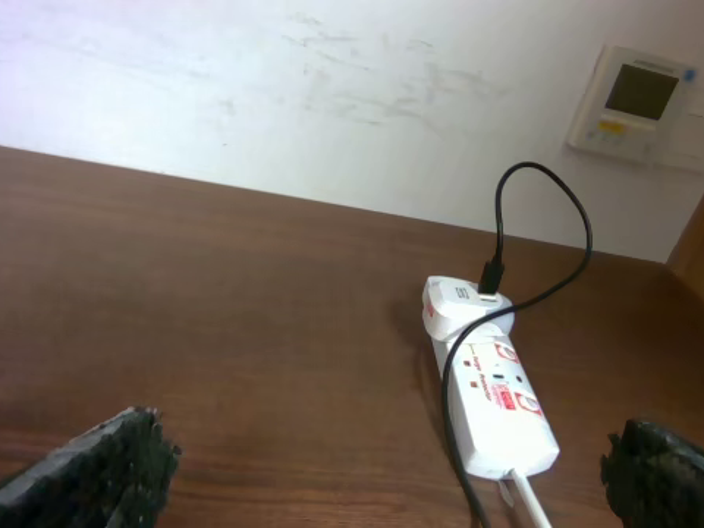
Q: Point (376,151) is how far from the camera in m?
A: roughly 0.598 metres
Q: Point (700,79) is how far from the camera in m?
A: roughly 0.563 metres
Q: Point (436,217) is how far from the camera in m?
A: roughly 0.646 metres
Q: Point (254,462) is how far from the camera in m?
A: roughly 0.281 metres
Q: Point (546,55) is how far from the camera in m?
A: roughly 0.545 metres
Q: Point (273,225) is how far from the camera in m?
A: roughly 0.543 metres
Q: Let me know the depth of point (691,308). (Unit: m)
A: roughly 0.580 metres
